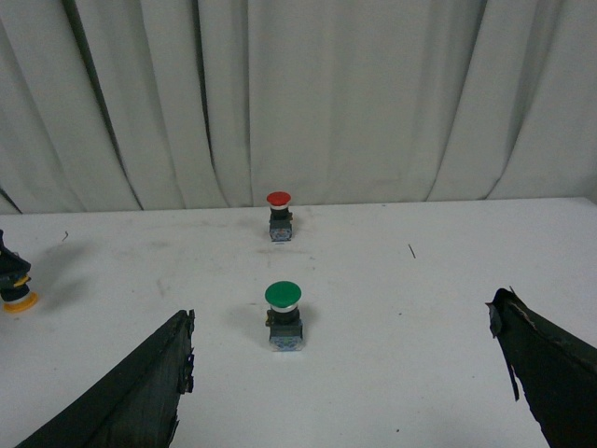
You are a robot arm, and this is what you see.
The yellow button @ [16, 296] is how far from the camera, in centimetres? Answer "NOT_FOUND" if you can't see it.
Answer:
47.7 cm
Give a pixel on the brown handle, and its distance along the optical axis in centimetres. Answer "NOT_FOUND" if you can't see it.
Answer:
NOT_FOUND
